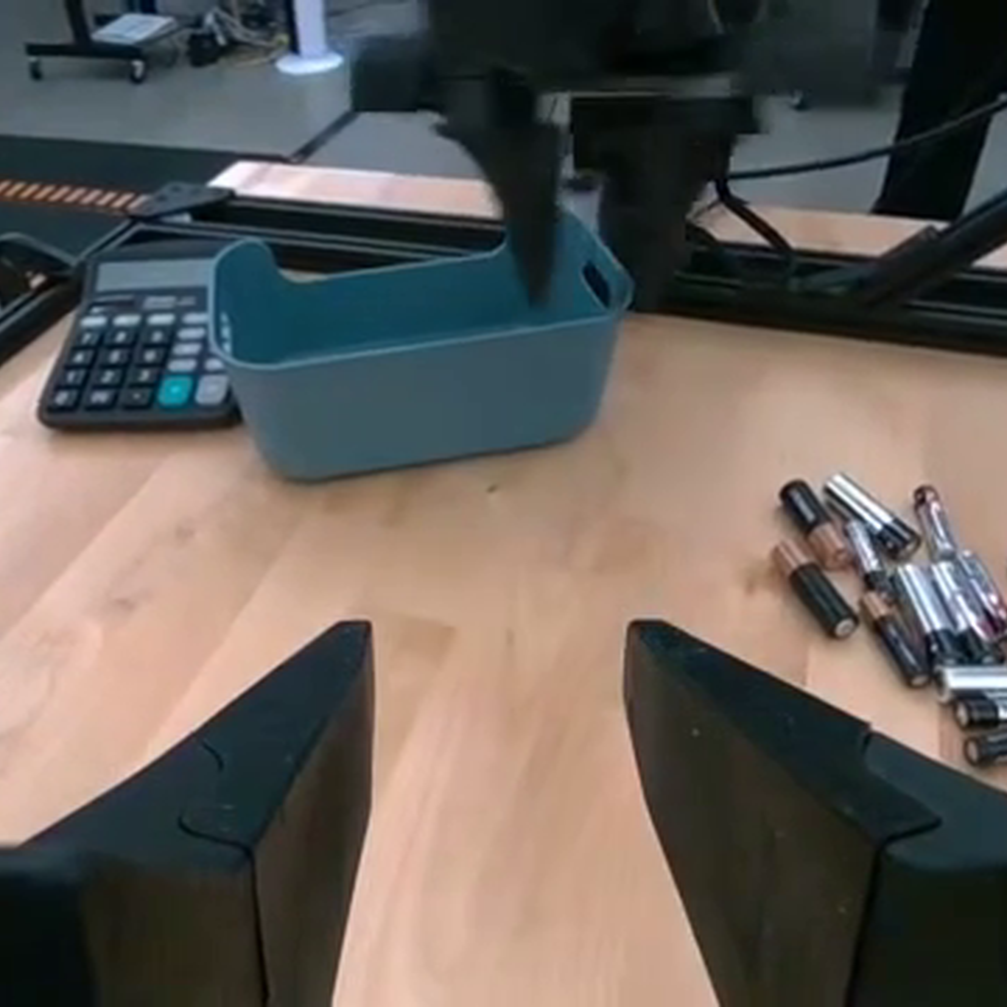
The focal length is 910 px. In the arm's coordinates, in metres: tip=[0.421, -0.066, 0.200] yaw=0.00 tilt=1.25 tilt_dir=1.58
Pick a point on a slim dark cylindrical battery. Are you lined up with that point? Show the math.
Slim dark cylindrical battery: pixel (818, 597)
Spot straight below the gripper: below the image
Gap right in the image: about 0.148 m
Gap up in the image: about 0.199 m
Image right, in the arm's axes = (cos(yaw), sin(yaw)) = (cos(0.00), sin(0.00)) = (1.000, 0.000)
Image up, in the arm's axes = (-sin(yaw), cos(yaw)) = (0.000, 1.000)
Move = gap right * image right + gap up * image up = 0.148 * (1.000, 0.000) + 0.199 * (0.000, 1.000) = (0.148, 0.199) m
Target = tip + move = (0.421, -0.066) + (0.148, 0.199) = (0.569, 0.133) m
Distance to move = sqrt(0.148^2 + 0.199^2) = 0.248 m
Lined up (within 0.02 m)? 0.248 >= 0.02, so no
